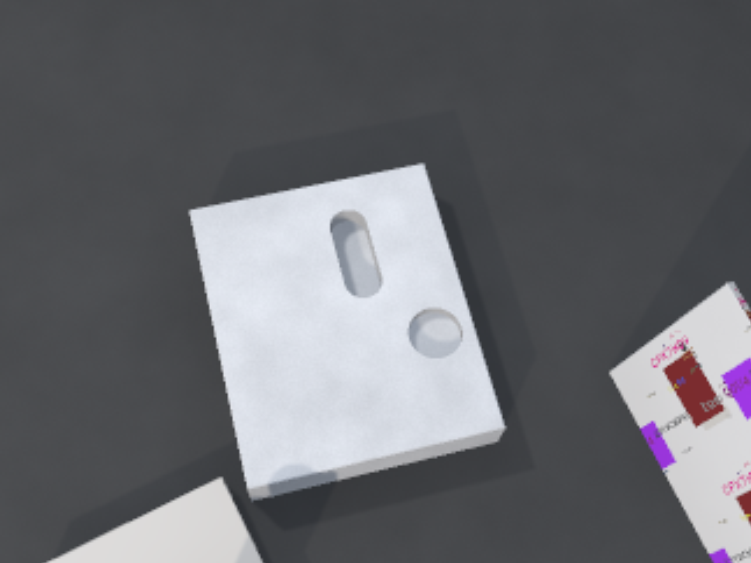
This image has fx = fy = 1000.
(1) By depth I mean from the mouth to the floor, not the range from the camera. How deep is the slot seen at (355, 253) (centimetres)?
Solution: about 1.0 cm
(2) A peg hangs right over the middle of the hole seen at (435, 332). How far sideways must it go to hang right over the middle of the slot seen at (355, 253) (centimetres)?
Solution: about 4.6 cm
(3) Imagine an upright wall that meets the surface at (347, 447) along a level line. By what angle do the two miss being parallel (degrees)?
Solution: about 90°
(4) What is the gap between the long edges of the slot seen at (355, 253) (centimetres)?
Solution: about 1.5 cm
